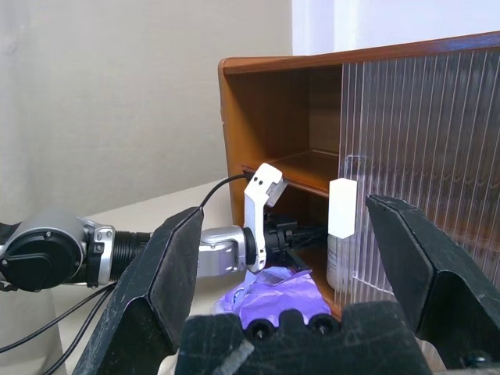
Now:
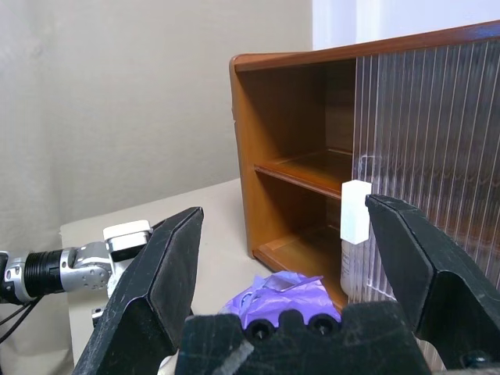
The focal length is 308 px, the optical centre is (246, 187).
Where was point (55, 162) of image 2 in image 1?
[31, 164]
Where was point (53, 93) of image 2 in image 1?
[29, 92]
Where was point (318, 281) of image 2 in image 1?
[307, 275]
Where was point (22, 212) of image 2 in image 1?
out of view
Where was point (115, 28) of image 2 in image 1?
[95, 27]
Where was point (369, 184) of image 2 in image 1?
[355, 182]
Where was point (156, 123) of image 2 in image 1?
[137, 124]
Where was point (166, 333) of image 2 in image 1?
on the gripper
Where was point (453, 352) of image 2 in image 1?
on the gripper
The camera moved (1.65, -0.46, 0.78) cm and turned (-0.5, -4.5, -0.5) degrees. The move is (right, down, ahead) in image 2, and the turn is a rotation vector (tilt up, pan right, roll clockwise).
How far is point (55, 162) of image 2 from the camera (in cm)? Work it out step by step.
Match in image 1: (31, 164)
Lens distortion: small
Corrected for the turn = (31, 164) rotated by (0.5, 4.5, 0.5) degrees = (65, 161)
Disparity in x = 65 - 55 = 10 px
Pixels from centre = 65 - 246 = -181 px
Depth = (focal length × move right - pixels from centre × move ahead) / disparity = (308 × 1.65 - (-181) × 0.78) / 10 = (508.2 - (-141.18)) / 10 = 649.38 / 10 = 64.9 cm
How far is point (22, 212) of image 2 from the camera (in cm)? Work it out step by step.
Match in image 1: out of view, so can't triangulate
Depth by eye ≈ 63.3 cm
